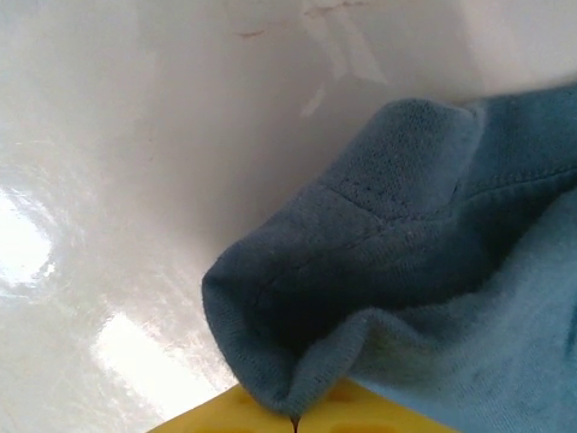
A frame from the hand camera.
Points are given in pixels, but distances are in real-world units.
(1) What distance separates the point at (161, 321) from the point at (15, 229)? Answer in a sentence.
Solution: Going straight from the point at (161, 321) to the point at (15, 229) covers 1.4 inches.
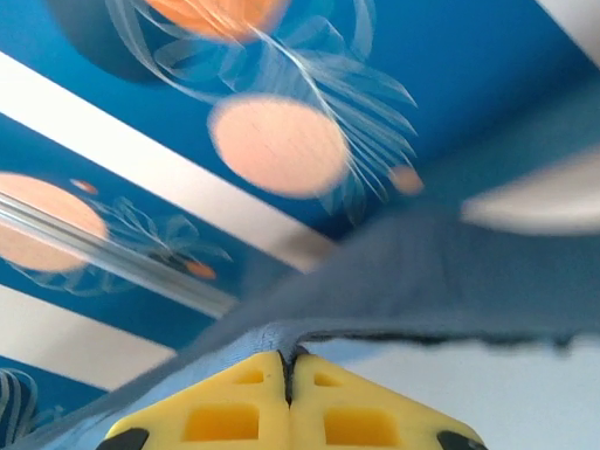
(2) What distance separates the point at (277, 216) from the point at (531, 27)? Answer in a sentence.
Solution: Going straight from the point at (277, 216) to the point at (531, 27) covers 16.4 inches.
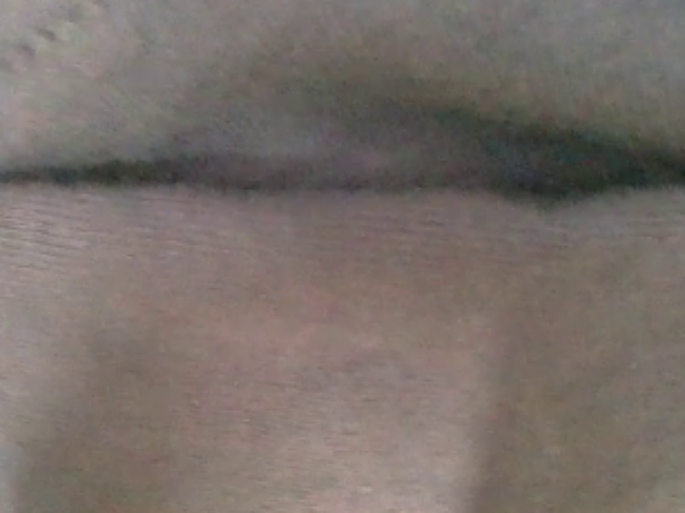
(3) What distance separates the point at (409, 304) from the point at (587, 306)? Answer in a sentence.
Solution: Going straight from the point at (409, 304) to the point at (587, 306) covers 0.6 inches.
